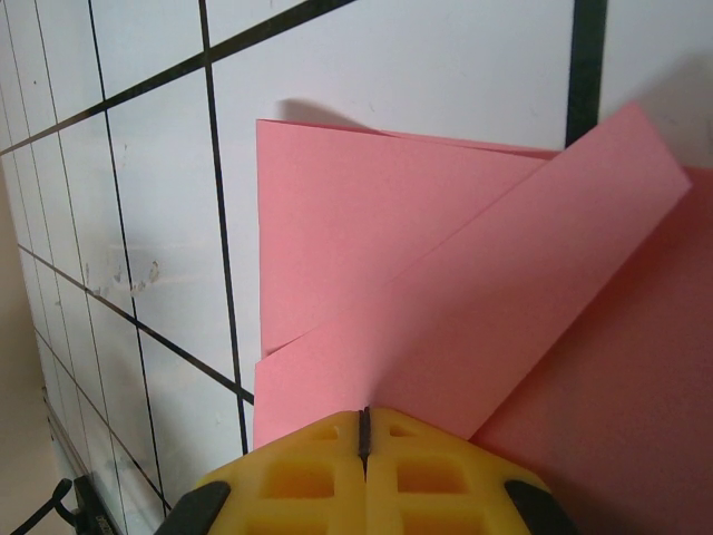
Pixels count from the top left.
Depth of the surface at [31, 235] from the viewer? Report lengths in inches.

16.3 inches

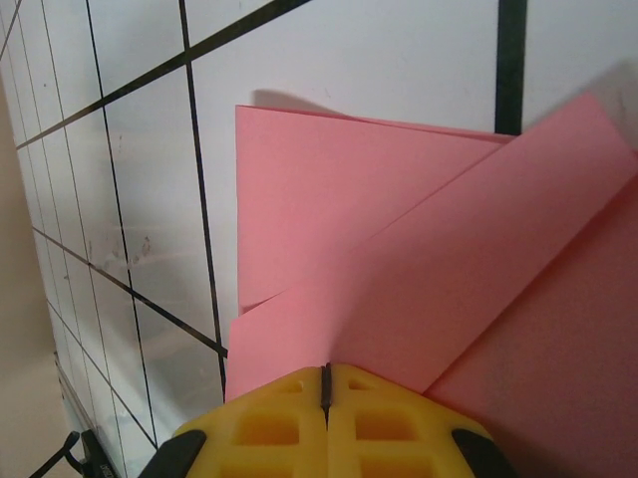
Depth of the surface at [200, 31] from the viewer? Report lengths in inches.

4.5 inches

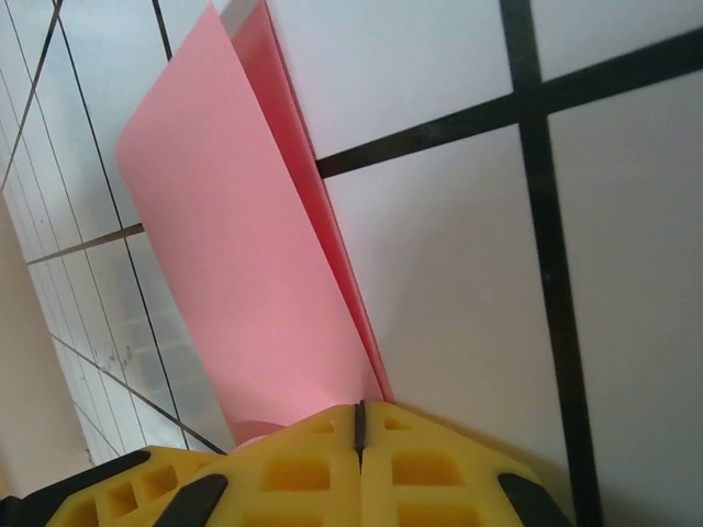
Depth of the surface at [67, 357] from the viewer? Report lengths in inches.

20.5 inches

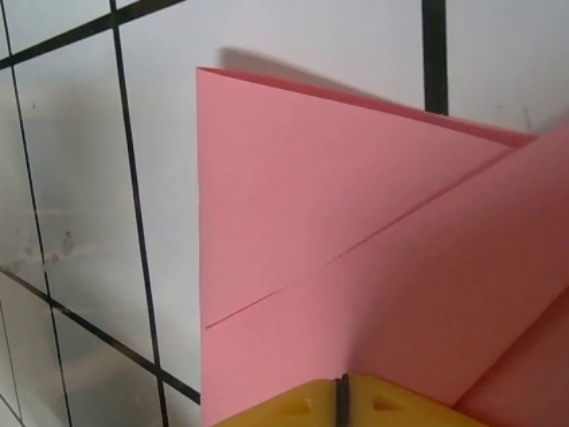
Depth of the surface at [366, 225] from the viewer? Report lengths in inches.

3.2 inches

